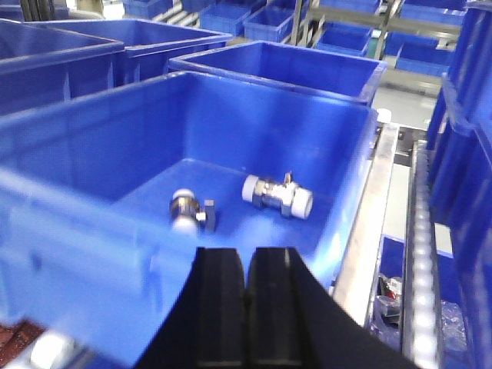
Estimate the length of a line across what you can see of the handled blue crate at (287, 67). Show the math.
Physical size ≈ 33.3 cm
Opposite edges: (203, 52), (378, 84)
Apparent size = sqrt((378 - 203)^2 + (84 - 52)^2) = 178 px
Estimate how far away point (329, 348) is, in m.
0.070
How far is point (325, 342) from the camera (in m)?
0.072
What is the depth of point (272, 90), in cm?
60.3
